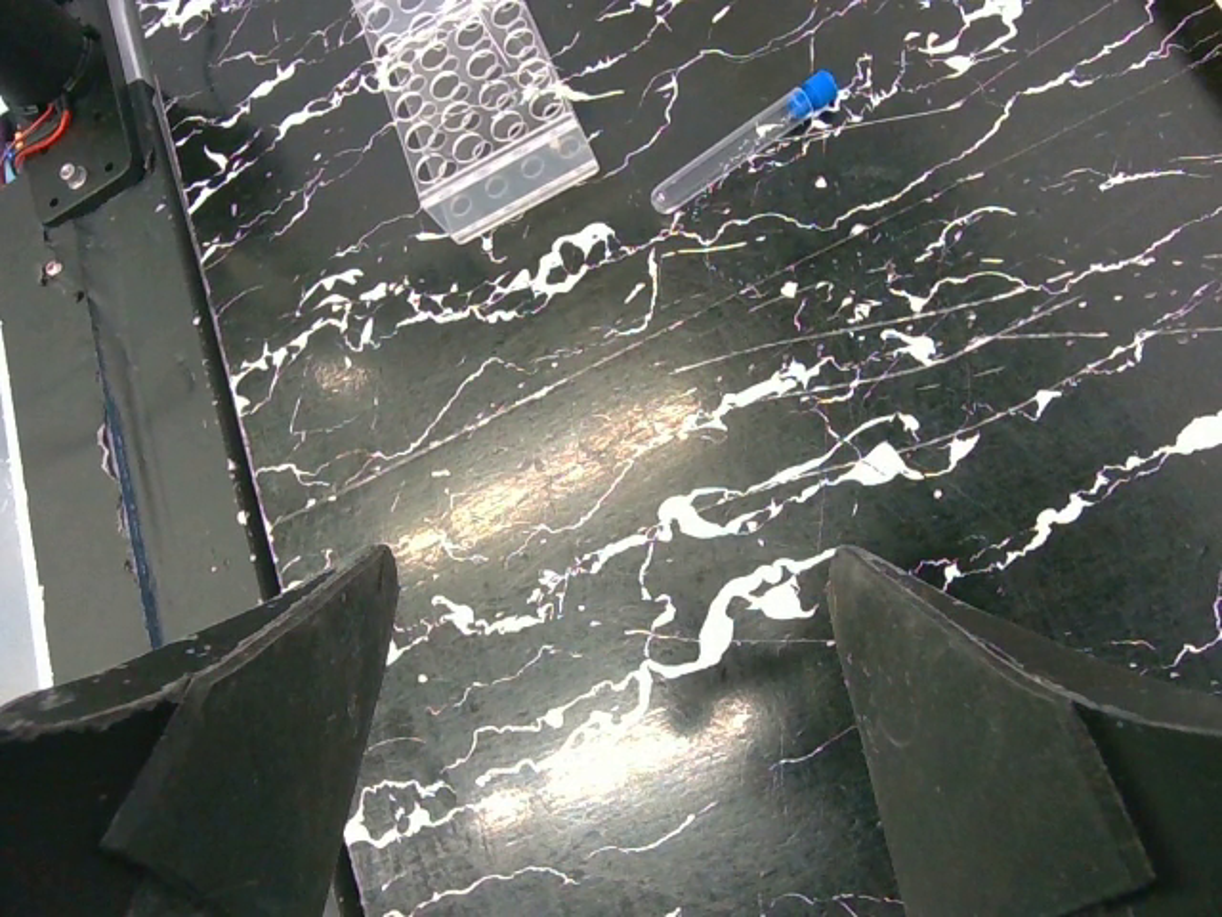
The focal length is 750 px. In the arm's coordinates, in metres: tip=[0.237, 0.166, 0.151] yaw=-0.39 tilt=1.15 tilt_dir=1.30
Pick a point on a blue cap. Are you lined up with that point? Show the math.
Blue cap: pixel (816, 94)
Spot straight below the gripper: (707, 612)
Error right in the picture ≈ 0.056 m
Error up in the picture ≈ 0.207 m
Picture right, in the arm's axes = (cos(yaw), sin(yaw)) = (cos(-0.39), sin(-0.39)) = (0.925, -0.380)
Picture up, in the arm's axes = (-sin(yaw), cos(yaw)) = (0.380, 0.925)
Move = error right · picture right + error up · picture up = 0.056 · (0.925, -0.380) + 0.207 · (0.380, 0.925) = (0.130, 0.170) m
Goal = tip + move = (0.237, 0.166) + (0.130, 0.170) = (0.367, 0.336) m
Distance to move = √(0.130² + 0.170²) = 0.214 m
Lined up (within 0.02 m)? 0.214 ≥ 0.02, so no
